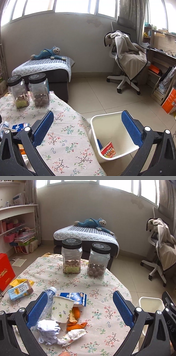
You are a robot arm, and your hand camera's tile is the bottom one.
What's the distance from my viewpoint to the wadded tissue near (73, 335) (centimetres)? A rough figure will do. 18
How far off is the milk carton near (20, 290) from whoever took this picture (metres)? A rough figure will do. 0.25
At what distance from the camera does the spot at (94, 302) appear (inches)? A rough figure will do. 13
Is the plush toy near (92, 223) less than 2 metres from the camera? Yes.
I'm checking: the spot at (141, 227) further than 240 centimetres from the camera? No.
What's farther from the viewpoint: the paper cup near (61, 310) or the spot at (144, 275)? spot at (144, 275)
